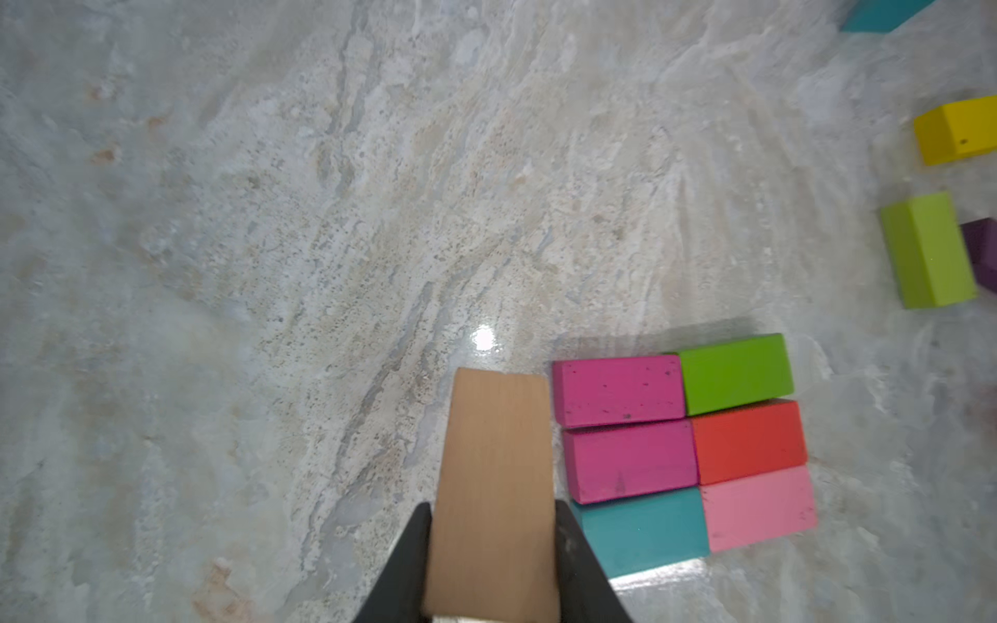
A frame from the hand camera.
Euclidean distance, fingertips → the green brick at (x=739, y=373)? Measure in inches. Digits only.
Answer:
5.9
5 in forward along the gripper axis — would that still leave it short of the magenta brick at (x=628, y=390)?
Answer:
No
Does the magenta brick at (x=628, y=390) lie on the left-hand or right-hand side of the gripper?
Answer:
right
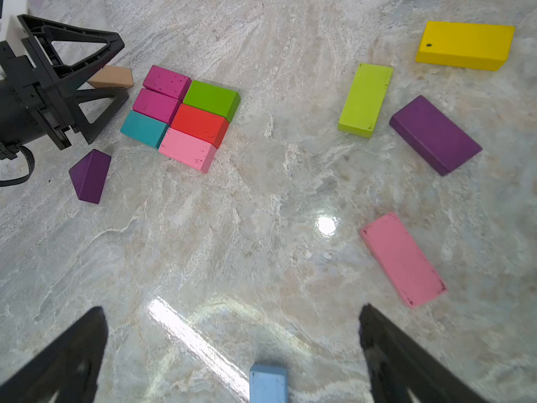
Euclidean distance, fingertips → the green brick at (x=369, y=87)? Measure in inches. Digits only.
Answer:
8.7
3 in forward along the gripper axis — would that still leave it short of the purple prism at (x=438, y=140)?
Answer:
Yes
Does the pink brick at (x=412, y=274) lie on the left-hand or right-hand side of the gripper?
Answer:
right
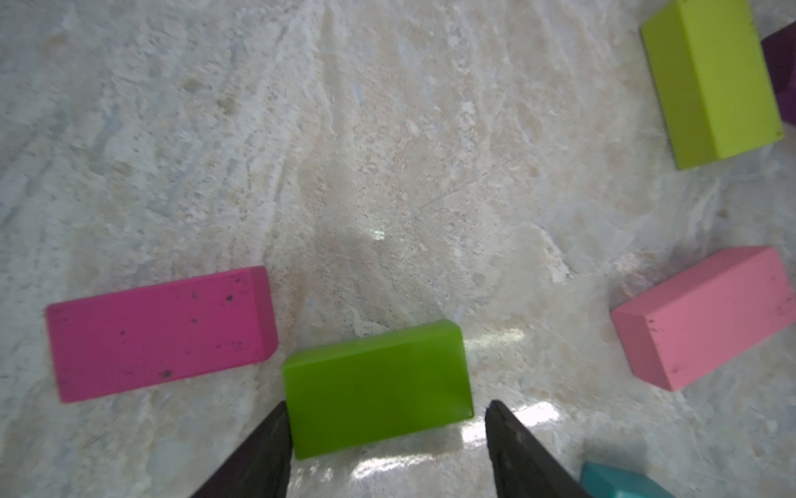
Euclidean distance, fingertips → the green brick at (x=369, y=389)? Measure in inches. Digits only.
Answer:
0.5
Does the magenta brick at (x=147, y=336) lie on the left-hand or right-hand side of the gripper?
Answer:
left
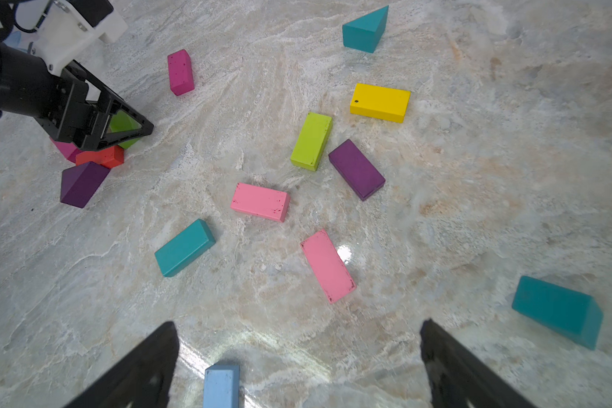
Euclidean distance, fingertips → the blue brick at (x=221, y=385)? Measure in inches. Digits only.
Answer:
7.2
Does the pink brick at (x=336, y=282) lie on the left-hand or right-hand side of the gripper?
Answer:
right
